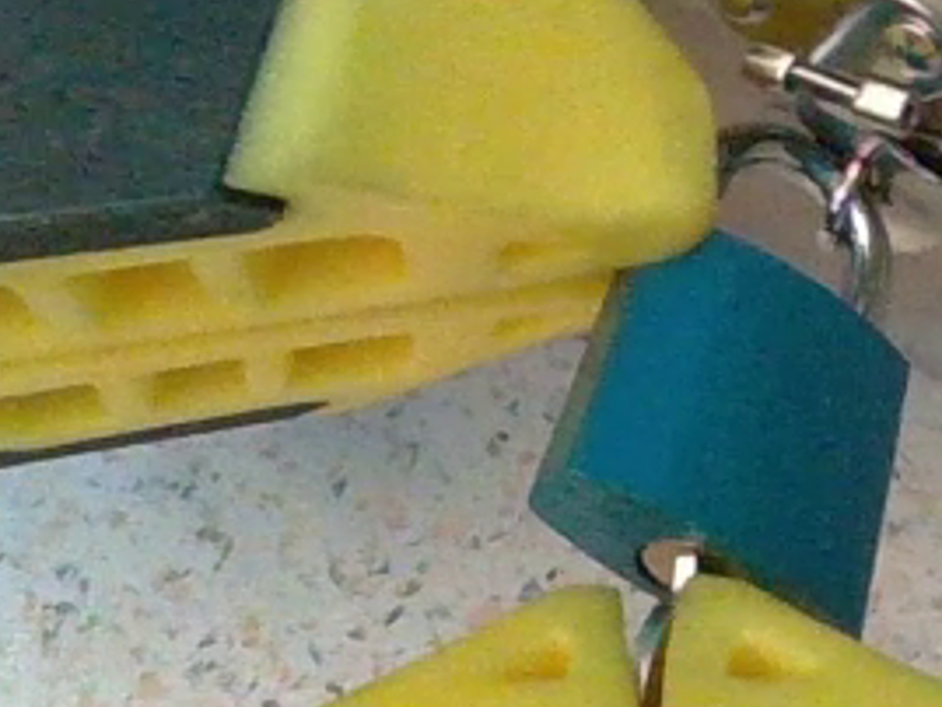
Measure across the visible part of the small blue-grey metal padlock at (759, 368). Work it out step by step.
Physical span ≈ 2.3 cm
Opposite edges: (595, 333), (900, 398)
Span in the image = √((900 - 595)² + (398 - 333)²) = 312 px
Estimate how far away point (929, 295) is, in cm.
14.6
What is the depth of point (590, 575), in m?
0.17
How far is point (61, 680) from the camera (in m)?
0.18
